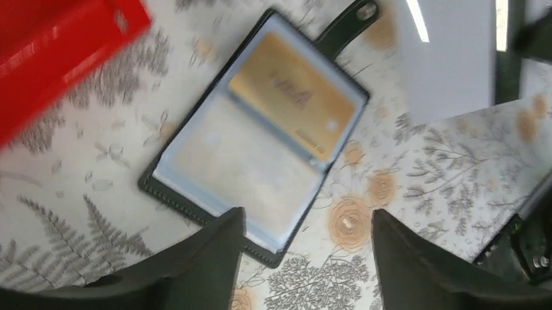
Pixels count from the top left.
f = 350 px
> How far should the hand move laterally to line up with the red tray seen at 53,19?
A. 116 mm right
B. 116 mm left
B.
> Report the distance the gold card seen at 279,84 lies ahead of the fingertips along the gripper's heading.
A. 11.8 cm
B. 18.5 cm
A.
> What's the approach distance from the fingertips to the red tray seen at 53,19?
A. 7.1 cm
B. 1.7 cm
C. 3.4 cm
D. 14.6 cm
A.
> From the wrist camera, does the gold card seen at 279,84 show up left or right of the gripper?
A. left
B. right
A.
